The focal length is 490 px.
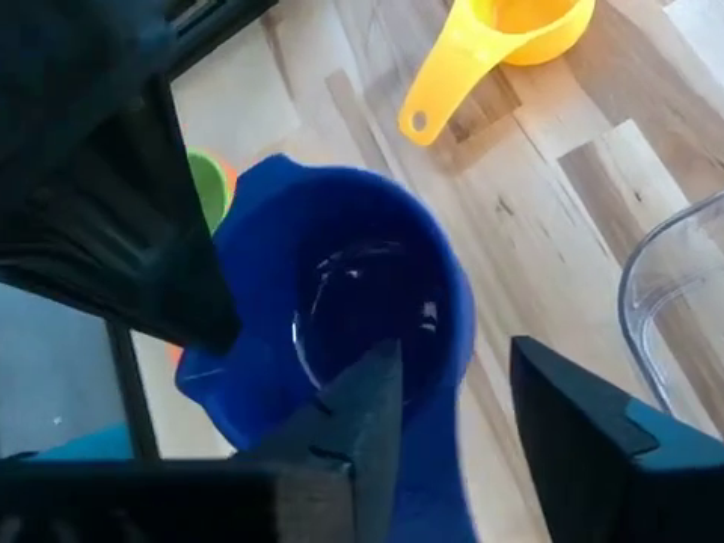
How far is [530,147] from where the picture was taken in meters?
0.270

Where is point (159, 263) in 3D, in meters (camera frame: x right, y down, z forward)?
(-0.046, -0.002, 0.117)

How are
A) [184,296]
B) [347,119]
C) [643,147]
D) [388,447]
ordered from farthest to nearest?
[347,119] → [643,147] → [184,296] → [388,447]

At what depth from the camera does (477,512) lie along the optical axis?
0.816 feet

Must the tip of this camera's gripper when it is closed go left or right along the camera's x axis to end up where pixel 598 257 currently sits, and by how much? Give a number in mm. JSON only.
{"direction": "right", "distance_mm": 101}

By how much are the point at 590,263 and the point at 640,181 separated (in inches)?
1.96

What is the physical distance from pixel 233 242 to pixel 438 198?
0.575 ft

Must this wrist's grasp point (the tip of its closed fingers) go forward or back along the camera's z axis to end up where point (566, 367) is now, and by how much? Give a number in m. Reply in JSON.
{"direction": "back", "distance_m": 0.023}

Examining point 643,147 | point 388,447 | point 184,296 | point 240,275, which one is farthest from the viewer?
point 643,147

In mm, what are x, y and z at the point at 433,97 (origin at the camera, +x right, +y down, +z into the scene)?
(40, -95, 265)

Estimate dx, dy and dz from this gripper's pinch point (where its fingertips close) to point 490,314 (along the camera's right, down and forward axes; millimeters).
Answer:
(49, 5, 156)

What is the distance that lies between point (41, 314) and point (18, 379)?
0.721ft

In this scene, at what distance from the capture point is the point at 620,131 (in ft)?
0.818

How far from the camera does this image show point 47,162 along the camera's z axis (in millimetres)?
77

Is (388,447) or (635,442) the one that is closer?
(635,442)

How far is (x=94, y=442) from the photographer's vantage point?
72.8cm

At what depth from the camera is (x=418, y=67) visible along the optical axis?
1.023ft

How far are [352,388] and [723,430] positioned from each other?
8.57 inches

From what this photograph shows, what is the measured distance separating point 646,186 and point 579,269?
0.055 m

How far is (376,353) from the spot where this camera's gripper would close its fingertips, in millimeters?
24

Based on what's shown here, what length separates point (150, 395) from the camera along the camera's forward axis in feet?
1.180

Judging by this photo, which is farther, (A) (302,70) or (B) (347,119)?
(A) (302,70)

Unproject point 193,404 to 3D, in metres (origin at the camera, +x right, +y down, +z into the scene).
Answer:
(-0.112, 0.090, 0.342)

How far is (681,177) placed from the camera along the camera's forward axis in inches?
9.14

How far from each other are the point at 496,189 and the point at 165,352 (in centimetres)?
25.4

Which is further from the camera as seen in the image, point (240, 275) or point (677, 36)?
point (677, 36)

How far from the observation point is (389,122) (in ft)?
1.030
